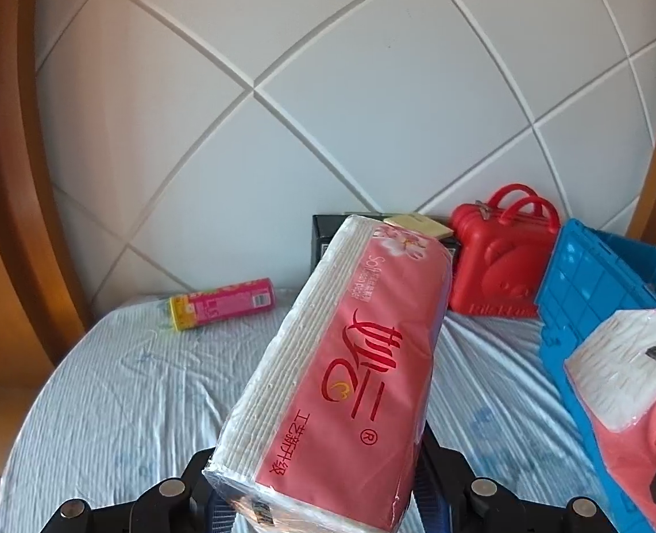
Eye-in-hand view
Depth to the pink-and-yellow tube at <222, 305>, please.
[A] 67.5 cm
[B] 37.9 cm
Answer: A
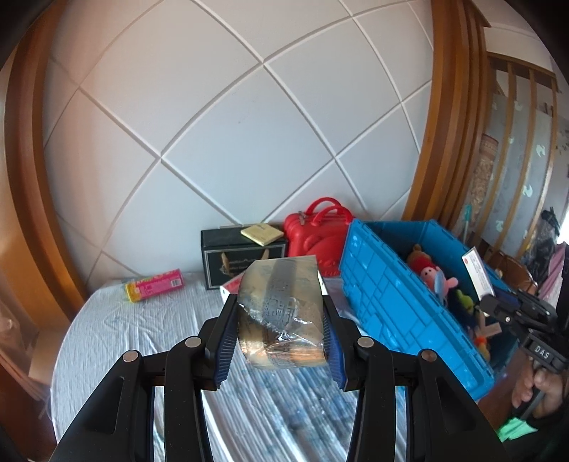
Depth to the blue crate at <395, 306>, please.
[A] 44.9 cm
[B] 95.8 cm
[C] 21.0 cm
[D] 204.5 cm
Answer: A
